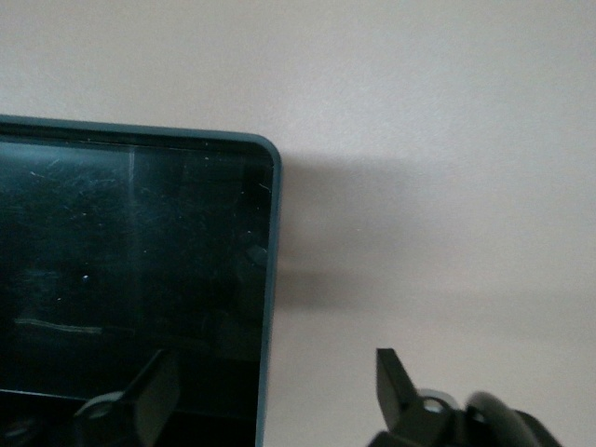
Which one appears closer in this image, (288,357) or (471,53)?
(471,53)

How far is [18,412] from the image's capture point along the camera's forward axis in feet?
0.960

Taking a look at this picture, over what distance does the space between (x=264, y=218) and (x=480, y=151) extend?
164 mm

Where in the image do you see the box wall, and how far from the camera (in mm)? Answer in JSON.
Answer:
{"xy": [270, 279], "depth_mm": 202}

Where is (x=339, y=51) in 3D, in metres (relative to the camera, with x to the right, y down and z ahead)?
(0.027, -0.120, 0.247)

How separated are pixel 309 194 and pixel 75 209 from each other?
0.183 metres

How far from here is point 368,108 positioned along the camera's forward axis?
0.833ft

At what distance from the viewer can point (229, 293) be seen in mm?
286

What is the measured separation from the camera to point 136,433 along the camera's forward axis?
10.4 cm

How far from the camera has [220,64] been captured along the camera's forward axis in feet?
0.833

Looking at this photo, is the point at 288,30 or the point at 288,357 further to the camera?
the point at 288,357

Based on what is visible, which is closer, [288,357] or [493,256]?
[493,256]

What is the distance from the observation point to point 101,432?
3.78 inches

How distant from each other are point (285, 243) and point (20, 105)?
22.4cm

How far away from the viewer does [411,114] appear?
0.829 feet

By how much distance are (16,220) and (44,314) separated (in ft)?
0.263

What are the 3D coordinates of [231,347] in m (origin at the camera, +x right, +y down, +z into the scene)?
(-0.056, 0.101, 0.294)

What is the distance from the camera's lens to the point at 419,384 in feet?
0.963
